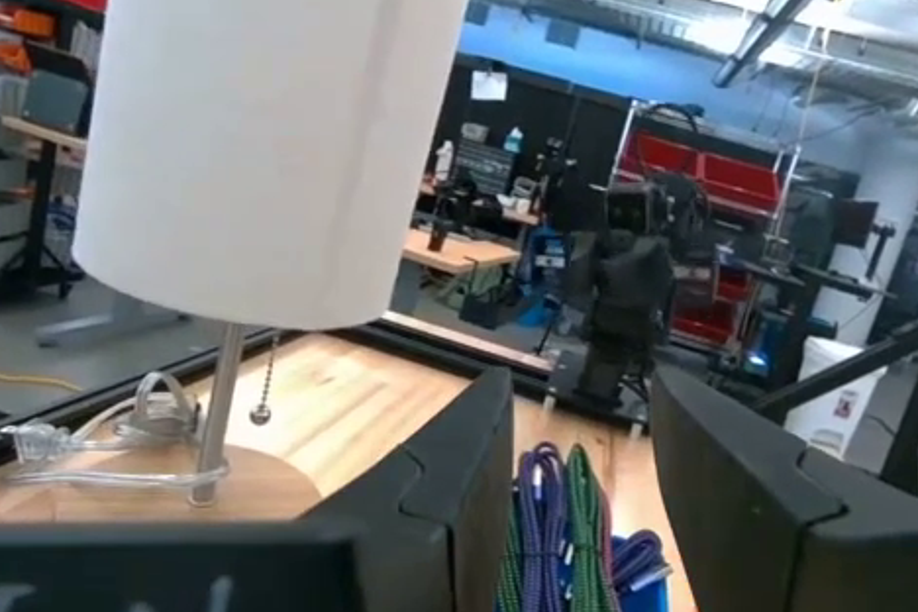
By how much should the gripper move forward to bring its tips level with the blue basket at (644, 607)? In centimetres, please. 18.3 centimetres.
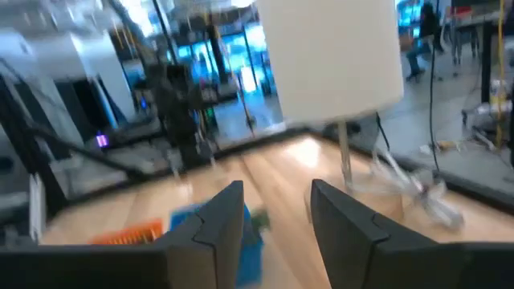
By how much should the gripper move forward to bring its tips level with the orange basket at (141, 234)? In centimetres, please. 22.5 centimetres.
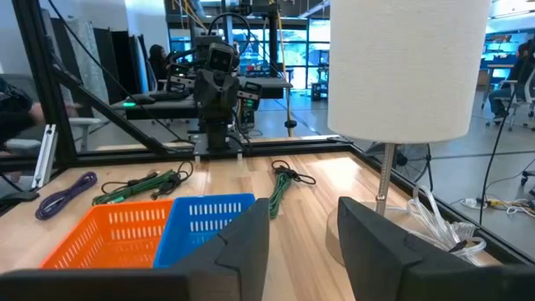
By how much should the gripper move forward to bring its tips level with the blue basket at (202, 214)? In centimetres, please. 26.9 centimetres.
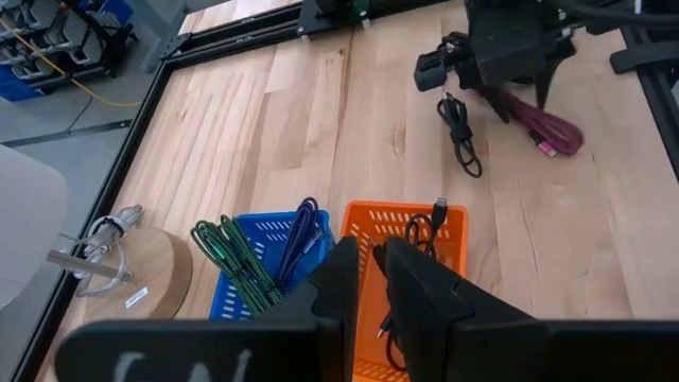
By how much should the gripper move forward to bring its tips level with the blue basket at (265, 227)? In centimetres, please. 25.1 centimetres.
